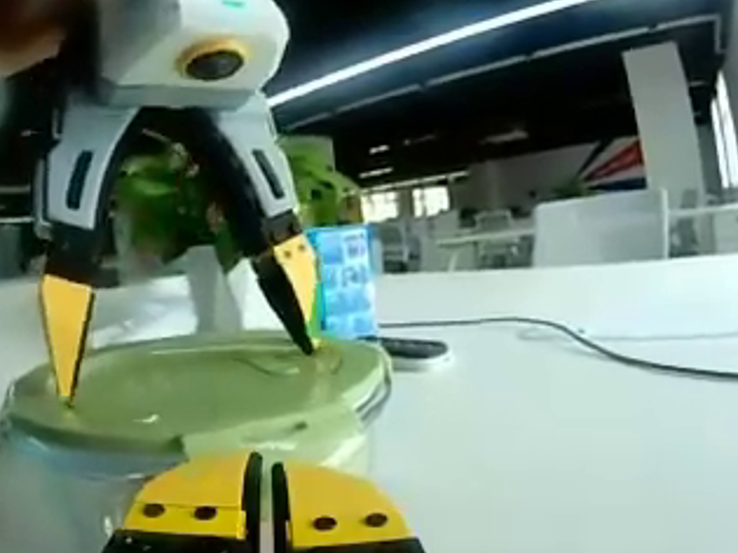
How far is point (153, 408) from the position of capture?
15.5cm

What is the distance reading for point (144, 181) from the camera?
1.822 feet

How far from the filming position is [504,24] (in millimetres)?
3759

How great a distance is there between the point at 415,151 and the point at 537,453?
573.6 cm

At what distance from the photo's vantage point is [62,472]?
12.6 centimetres

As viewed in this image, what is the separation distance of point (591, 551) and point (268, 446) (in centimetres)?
13.3

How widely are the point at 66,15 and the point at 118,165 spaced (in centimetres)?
10.2

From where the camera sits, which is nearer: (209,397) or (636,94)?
(209,397)

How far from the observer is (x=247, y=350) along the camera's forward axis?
0.244 metres

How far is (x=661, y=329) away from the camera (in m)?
0.440

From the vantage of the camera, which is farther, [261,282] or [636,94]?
[636,94]

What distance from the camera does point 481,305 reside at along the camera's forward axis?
0.725 metres

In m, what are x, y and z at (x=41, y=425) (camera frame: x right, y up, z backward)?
(-0.105, -0.053, -0.134)

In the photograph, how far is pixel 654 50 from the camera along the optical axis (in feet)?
13.278

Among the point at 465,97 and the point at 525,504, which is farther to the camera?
the point at 465,97

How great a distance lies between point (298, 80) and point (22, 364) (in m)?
4.355

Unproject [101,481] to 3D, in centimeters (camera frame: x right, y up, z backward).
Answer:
(-7.5, -6.4, -12.3)
